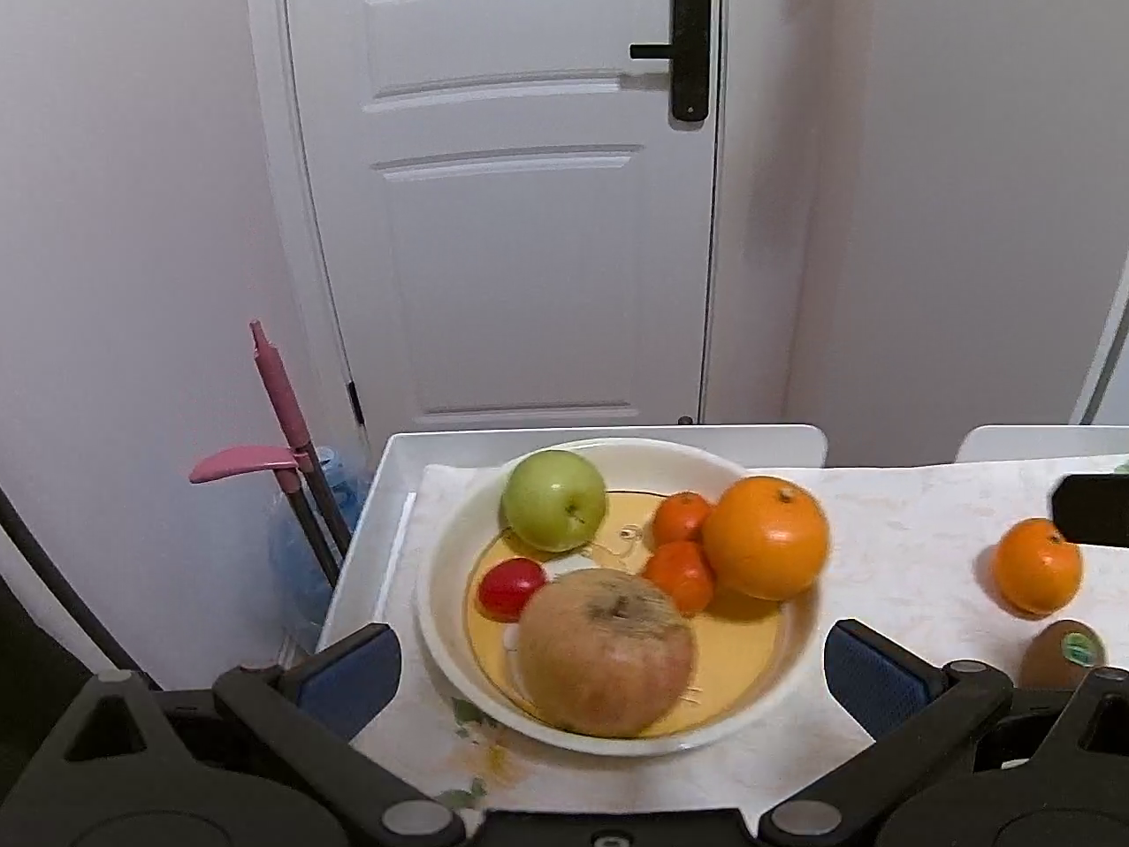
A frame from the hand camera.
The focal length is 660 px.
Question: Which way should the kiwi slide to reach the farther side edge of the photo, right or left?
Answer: left

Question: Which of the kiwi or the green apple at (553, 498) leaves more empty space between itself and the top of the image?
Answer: the kiwi

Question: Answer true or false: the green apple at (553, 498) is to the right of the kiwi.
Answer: false

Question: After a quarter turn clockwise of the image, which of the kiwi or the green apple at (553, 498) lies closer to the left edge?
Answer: the kiwi

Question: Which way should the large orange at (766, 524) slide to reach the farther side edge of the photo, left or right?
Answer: left

